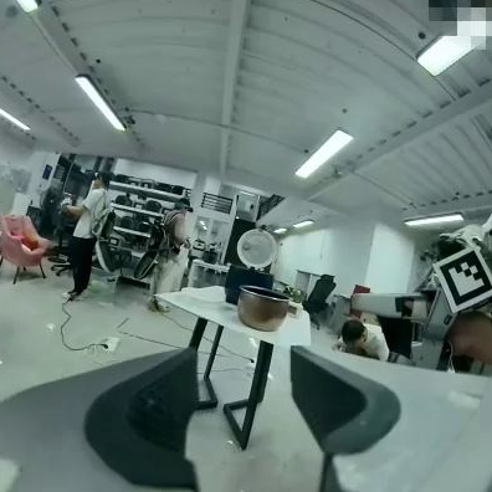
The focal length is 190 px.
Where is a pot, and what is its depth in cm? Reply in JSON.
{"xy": [262, 307], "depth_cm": 67.7}
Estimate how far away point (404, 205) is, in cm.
317.4
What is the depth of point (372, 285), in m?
3.44
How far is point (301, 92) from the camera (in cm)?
158.2
